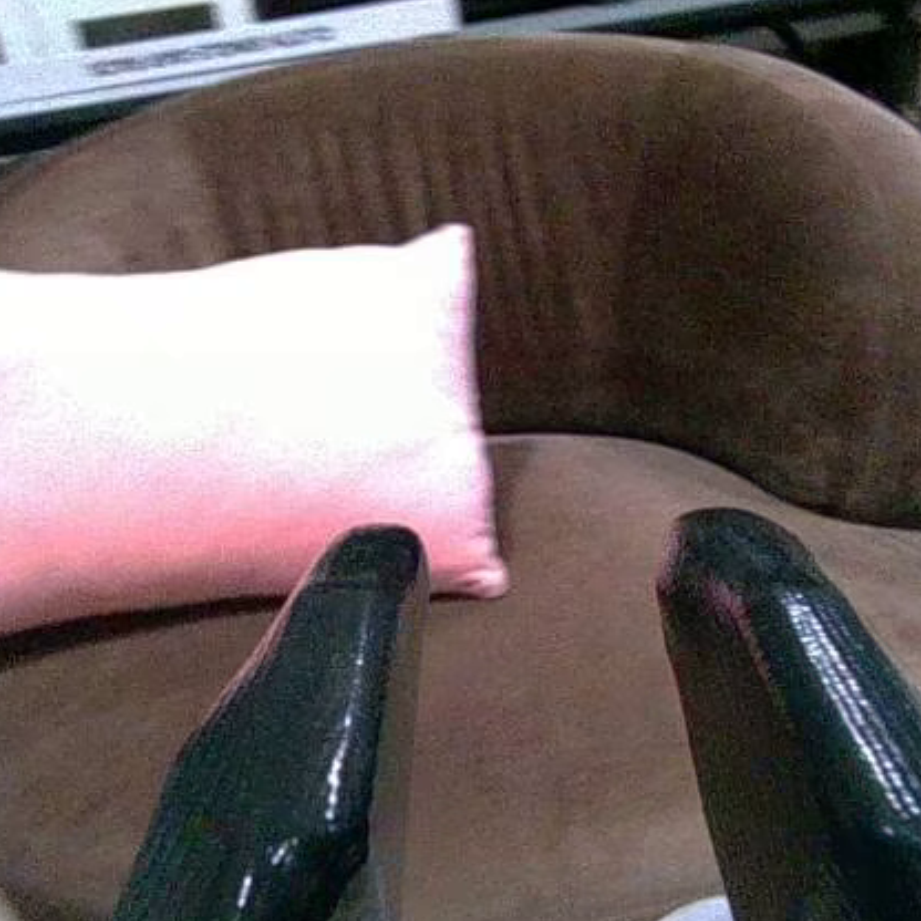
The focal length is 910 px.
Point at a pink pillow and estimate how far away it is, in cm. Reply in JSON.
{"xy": [153, 439], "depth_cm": 58.8}
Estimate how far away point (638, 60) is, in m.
0.818
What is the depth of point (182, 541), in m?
0.584
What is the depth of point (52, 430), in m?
0.592
